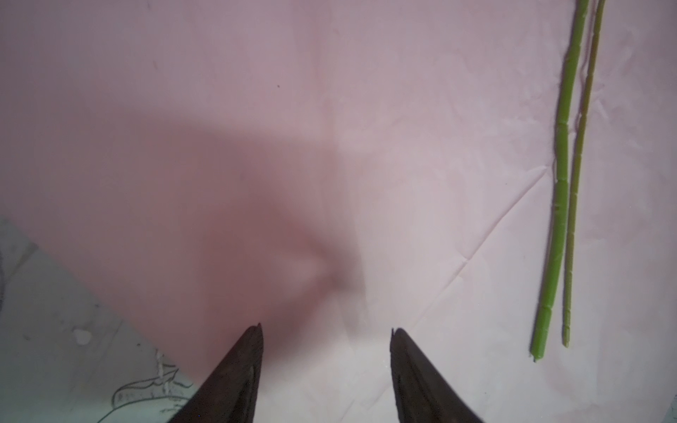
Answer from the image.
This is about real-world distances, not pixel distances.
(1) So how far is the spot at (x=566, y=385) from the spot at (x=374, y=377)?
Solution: 0.158 m.
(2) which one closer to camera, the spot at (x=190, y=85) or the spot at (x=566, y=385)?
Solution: The spot at (x=190, y=85).
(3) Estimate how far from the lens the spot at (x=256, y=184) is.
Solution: 0.104 m.
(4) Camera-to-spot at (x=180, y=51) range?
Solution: 0.094 m.
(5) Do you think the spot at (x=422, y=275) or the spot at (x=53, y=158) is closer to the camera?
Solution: The spot at (x=53, y=158).
